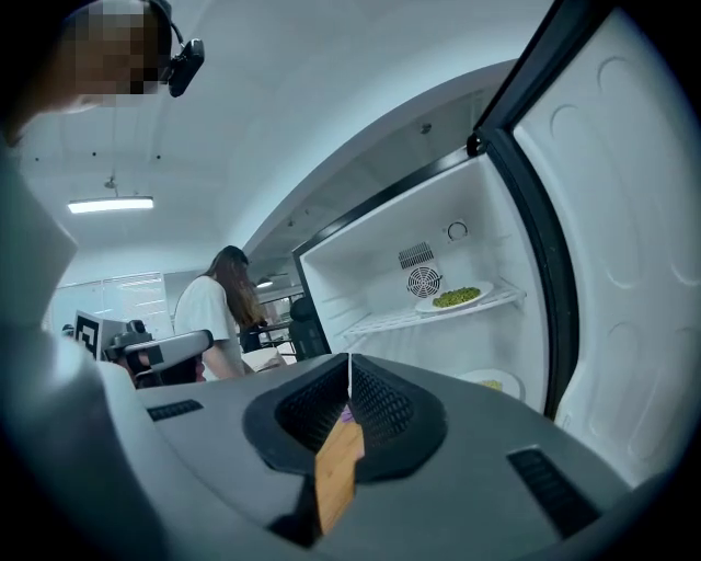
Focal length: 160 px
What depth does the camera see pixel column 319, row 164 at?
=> Close to 44.5 in.
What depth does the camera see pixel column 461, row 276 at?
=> Close to 13.9 in.
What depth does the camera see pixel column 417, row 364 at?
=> Close to 17.7 in.
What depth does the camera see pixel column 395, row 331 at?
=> Close to 19.0 in.
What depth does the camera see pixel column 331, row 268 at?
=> Close to 15.8 in.
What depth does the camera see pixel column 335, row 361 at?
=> Close to 3.8 in.
